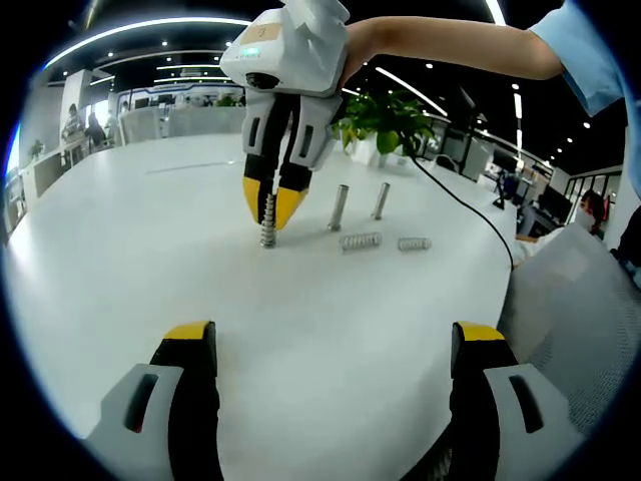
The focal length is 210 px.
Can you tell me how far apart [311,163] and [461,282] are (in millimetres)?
223

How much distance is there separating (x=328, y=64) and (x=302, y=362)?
18.8 cm

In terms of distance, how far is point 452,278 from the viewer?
229 millimetres

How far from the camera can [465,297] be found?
0.200 m

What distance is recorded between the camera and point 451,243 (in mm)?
315

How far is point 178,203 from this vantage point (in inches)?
10.09

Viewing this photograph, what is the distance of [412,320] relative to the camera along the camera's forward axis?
0.541 feet

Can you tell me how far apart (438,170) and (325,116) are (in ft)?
4.289

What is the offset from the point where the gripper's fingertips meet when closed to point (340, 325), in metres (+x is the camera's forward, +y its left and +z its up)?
(0.036, -0.005, -0.011)

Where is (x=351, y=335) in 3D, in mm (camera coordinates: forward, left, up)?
(144, -16, -75)

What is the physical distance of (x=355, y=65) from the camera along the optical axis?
133 millimetres

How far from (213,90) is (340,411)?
254.96 inches

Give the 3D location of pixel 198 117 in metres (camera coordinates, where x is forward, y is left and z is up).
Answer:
(0.802, 0.658, 0.587)

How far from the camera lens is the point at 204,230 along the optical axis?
0.216 metres

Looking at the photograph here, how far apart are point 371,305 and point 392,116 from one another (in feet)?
2.006

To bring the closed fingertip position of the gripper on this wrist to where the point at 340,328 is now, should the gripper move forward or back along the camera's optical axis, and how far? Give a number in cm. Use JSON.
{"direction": "forward", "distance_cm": 3.3}

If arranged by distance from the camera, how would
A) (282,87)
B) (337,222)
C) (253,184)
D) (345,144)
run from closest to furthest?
(282,87) → (253,184) → (337,222) → (345,144)

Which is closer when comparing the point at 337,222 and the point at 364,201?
the point at 337,222

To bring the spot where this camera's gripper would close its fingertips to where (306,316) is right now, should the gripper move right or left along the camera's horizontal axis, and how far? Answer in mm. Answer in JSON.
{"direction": "left", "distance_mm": 20}

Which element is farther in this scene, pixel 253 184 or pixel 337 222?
pixel 337 222

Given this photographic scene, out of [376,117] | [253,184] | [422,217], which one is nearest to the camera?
[253,184]

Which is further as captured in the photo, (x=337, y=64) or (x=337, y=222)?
(x=337, y=222)

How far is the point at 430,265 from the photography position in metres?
0.246

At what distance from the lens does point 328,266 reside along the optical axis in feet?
0.690

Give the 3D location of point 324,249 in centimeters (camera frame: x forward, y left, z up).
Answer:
(23.4, 0.6, -1.6)

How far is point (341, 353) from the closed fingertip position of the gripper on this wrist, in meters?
0.028

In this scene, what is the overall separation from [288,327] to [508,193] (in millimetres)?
5708
